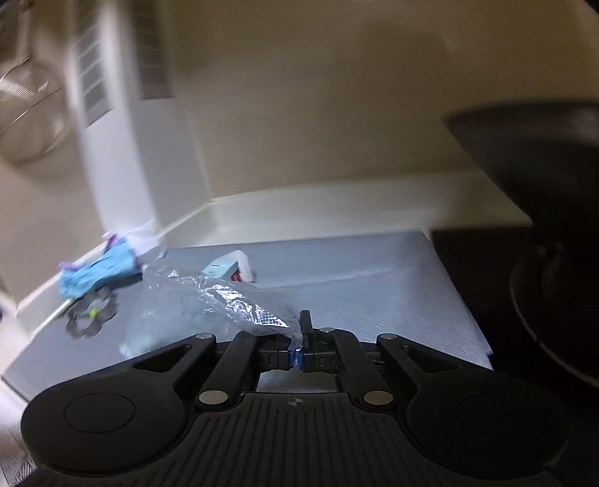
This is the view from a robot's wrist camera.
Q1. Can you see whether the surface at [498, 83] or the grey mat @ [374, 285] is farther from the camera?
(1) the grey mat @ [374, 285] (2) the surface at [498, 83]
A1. 2

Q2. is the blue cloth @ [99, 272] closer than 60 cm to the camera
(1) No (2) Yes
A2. 2

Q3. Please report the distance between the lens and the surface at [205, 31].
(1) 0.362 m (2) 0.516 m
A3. 1

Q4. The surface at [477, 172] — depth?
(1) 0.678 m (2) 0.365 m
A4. 2

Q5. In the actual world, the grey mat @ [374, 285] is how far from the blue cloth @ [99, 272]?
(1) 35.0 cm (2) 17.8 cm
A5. 1

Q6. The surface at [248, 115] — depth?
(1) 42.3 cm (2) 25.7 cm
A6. 1

